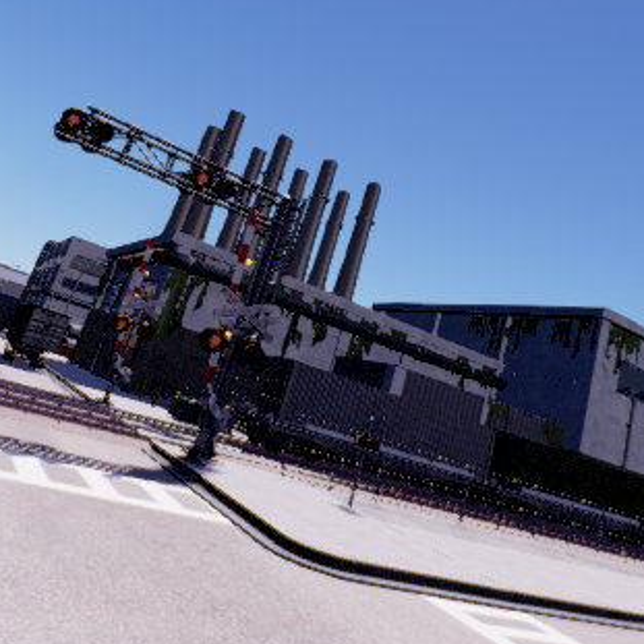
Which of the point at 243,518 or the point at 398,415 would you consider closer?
the point at 243,518

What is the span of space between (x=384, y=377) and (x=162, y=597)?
119 ft

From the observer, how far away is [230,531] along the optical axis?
1403cm

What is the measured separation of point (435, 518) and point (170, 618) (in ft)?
65.6

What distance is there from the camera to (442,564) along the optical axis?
1607 centimetres

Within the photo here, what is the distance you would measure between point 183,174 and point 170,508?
11.2 metres

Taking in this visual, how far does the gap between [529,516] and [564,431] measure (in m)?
16.5

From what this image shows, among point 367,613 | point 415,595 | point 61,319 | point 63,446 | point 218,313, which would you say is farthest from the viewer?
point 61,319

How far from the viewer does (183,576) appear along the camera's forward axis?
33.2ft

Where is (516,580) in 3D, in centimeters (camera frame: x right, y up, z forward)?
(468, -599, 1694)

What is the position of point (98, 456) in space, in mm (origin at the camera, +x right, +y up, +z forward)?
(-5651, -3256, 17953)

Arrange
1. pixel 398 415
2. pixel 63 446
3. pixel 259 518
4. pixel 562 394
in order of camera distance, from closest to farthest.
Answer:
1. pixel 259 518
2. pixel 63 446
3. pixel 398 415
4. pixel 562 394

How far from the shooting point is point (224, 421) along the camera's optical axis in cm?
2036

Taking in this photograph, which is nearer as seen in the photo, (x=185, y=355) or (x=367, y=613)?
(x=367, y=613)

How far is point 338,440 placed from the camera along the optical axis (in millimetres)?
30957

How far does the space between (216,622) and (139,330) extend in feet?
78.3

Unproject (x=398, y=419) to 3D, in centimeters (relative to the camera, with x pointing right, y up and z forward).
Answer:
(372, -439, 3275)

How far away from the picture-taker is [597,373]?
165 feet

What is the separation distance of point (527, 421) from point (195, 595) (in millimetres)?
43987

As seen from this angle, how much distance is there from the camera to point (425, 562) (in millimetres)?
15661

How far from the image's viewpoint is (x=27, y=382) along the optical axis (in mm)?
32864

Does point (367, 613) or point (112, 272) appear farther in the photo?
point (112, 272)

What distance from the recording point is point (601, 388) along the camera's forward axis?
51.4m
